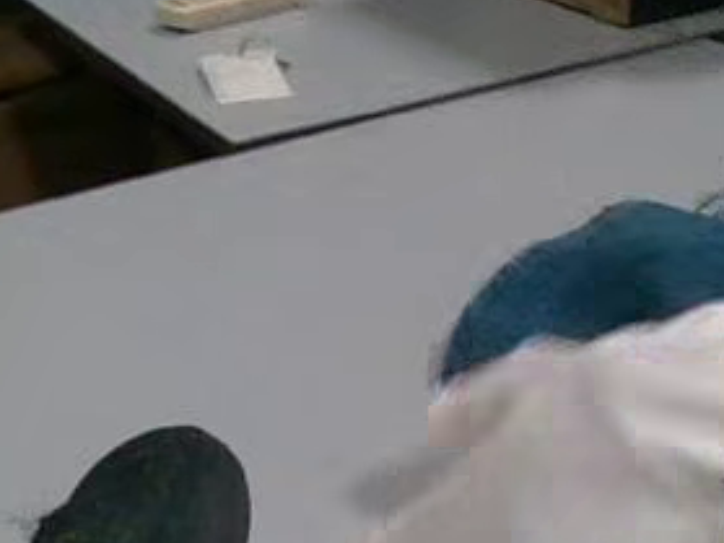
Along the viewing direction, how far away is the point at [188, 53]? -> 0.78 m
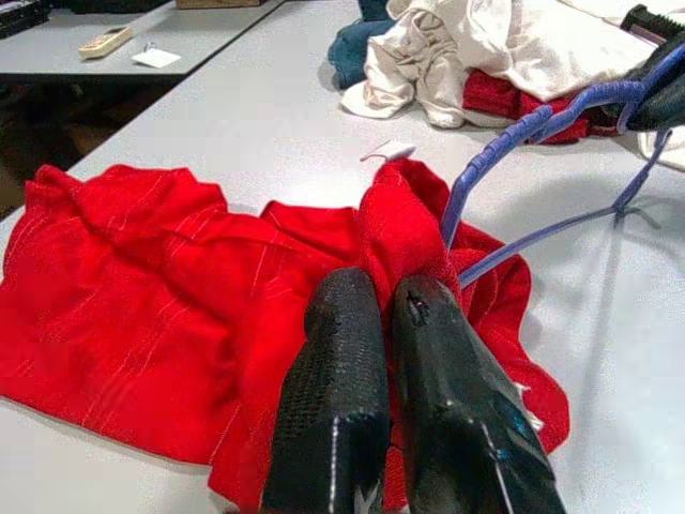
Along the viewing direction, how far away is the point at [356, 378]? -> 0.06 m
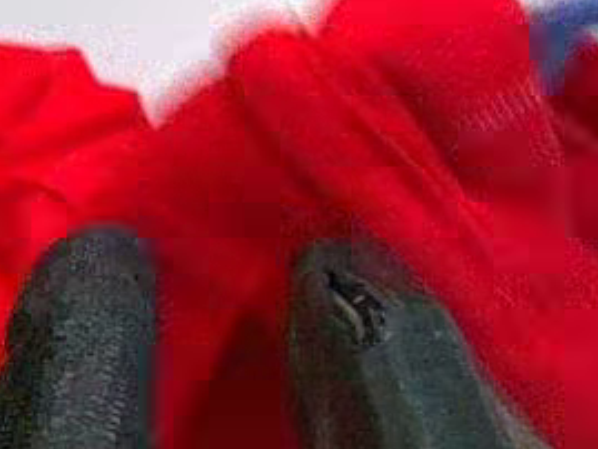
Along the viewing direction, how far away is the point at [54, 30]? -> 0.48 m
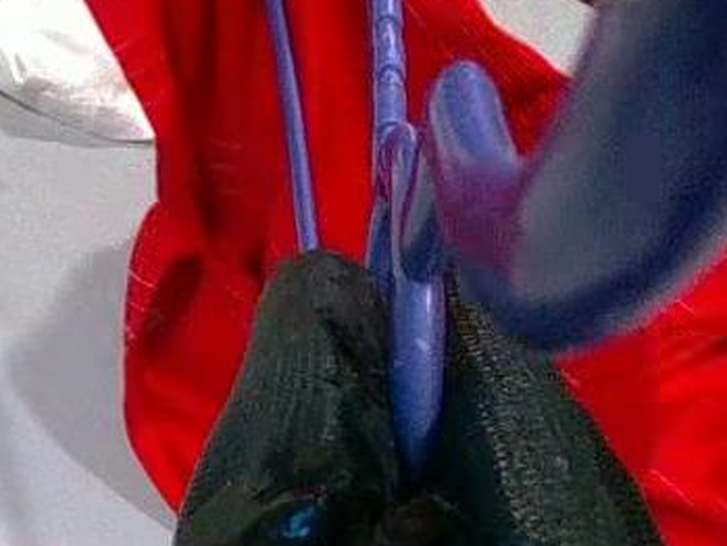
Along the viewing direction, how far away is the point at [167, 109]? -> 0.22 m
